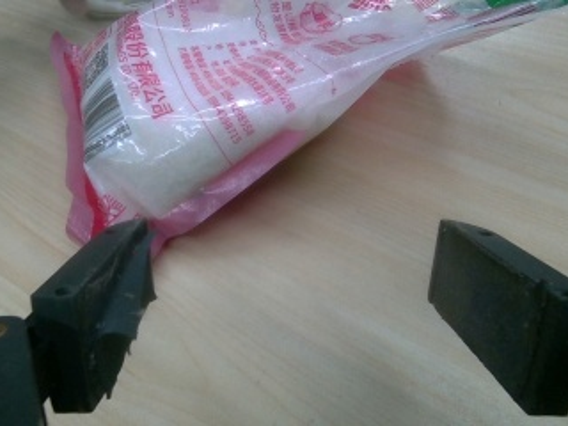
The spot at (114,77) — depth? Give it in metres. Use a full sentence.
The camera is separated from the spot at (114,77) by 0.136 m.
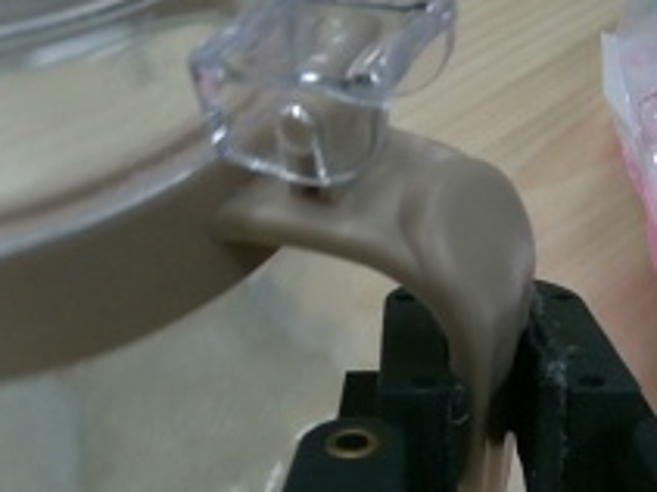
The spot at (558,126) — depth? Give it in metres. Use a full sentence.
The camera is separated from the spot at (558,126) by 0.219 m.
